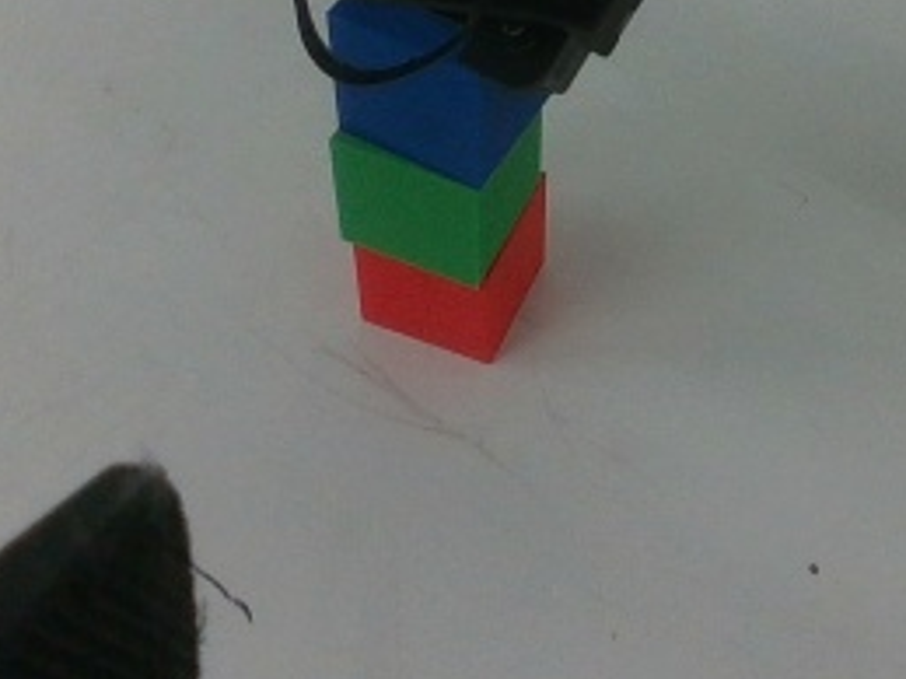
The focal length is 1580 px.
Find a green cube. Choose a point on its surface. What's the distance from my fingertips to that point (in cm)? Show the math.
Where the fingertips would meet: at (680, 569), depth: about 11.9 cm
Green cube: at (425, 218), depth: about 50.1 cm
Forward = object depth - fingertip depth = 50.1 - 11.9 = 38.2 cm
Right of the fingertips: about -6.0 cm
Down from the fingertips: about -0.9 cm
Straight-line distance = sqrt(forward^2 + right^2 + down^2) = sqrt(38.2^2 + (-6.0)^2 + (-0.9)^2) = 38.7 cm
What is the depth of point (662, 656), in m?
0.493
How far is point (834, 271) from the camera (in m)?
0.599
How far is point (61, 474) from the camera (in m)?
0.524
